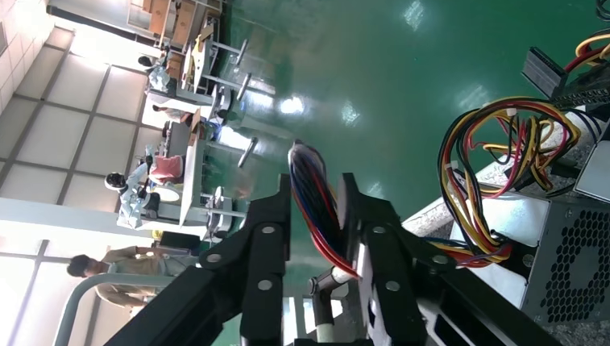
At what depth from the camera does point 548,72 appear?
186mm

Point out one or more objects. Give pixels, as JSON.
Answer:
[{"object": "power supply", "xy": [583, 261]}]

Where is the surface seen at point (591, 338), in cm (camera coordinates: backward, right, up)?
(-32.5, 26.7, -15.4)

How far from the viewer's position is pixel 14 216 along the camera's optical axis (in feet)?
16.988

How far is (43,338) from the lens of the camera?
526.4 centimetres

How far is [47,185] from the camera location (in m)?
6.728

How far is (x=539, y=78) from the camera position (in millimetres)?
192

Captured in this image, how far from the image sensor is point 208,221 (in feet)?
15.584

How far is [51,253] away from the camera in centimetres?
590.0

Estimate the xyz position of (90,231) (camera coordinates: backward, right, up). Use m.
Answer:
(-5.365, -3.367, -0.913)

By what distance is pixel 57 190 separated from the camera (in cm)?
675.5
